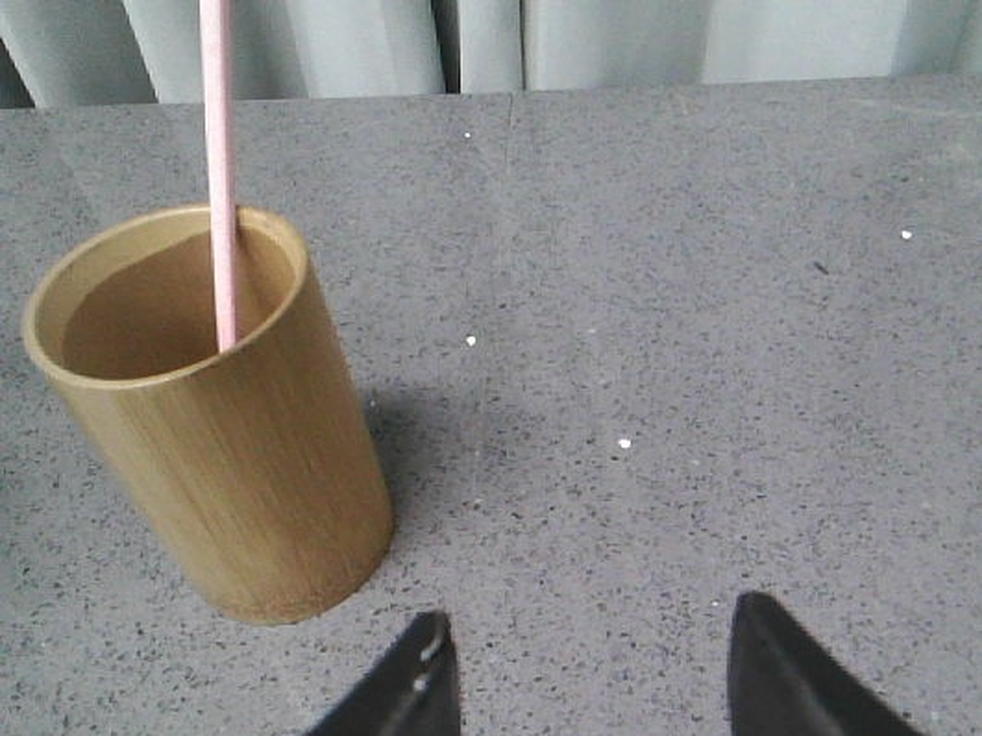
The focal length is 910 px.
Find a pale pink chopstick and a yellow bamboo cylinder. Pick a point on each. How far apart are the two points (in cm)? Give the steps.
Pale pink chopstick: at (219, 93), depth ≈ 27.5 cm
Yellow bamboo cylinder: at (241, 448), depth ≈ 26.2 cm
Gap across the image ≈ 10.6 cm
Depth gap = 27.5 - 26.2 = 1.3 cm
Total distance = sqrt(gap across the image^2 + depth gap^2) = sqrt(10.6^2 + 1.3^2) = 10.7 cm
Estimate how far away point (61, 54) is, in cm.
59.1
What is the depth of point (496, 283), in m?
0.462
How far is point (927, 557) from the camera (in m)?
0.344
